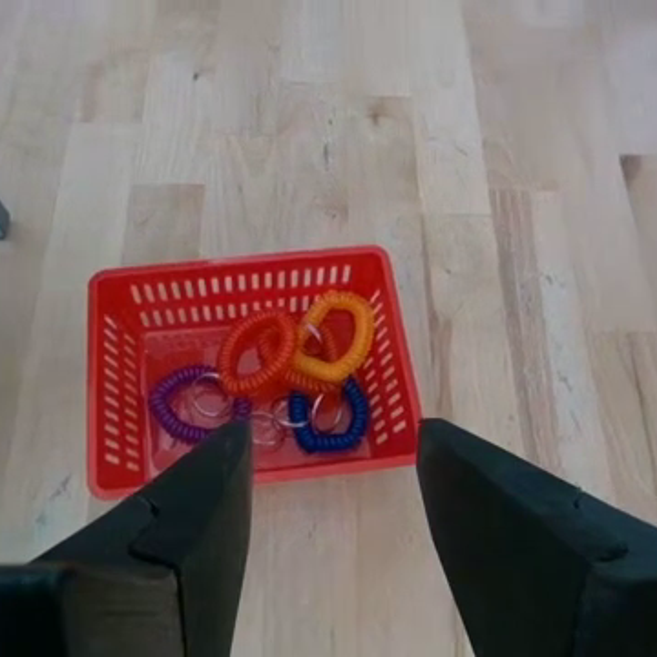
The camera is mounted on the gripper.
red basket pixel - 241,365
